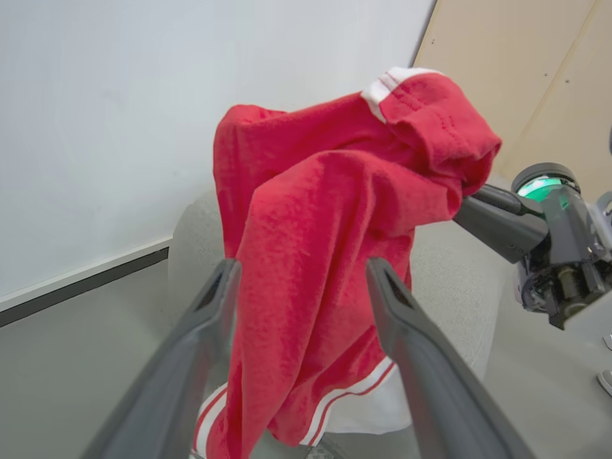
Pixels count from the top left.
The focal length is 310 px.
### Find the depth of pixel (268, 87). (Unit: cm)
88.9

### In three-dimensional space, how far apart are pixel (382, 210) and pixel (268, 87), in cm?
85.0

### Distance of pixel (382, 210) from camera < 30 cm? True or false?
True.

